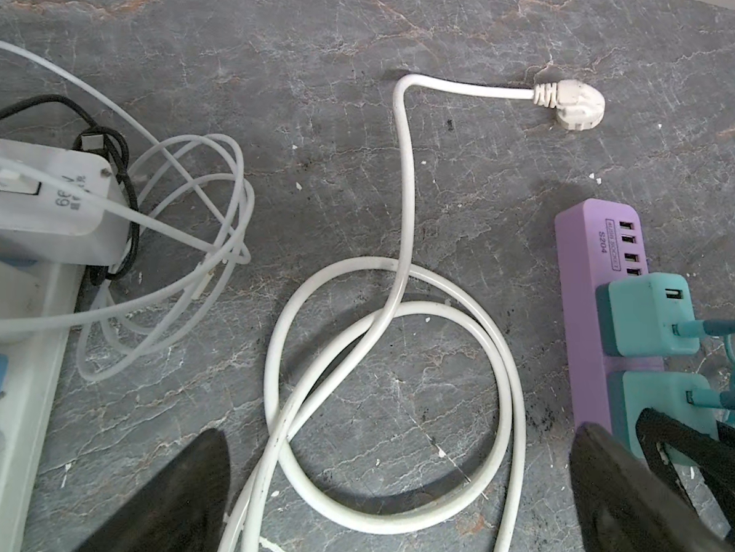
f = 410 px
Which way should the purple power strip slide to get farther from the centre of the photo, right or left?
Right.
If the photo were rotated 180 degrees, which side would the white plug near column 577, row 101 end up on, left or right?
Left.
If the picture were mirrored top-to-bottom, would the purple power strip then sit nearer the bottom edge than the white plug?
No.
In a Cartesian frame with y pointing up over the image, would subtracting the y of the white plug from the y of the purple power strip give a negative or positive number?
Negative.
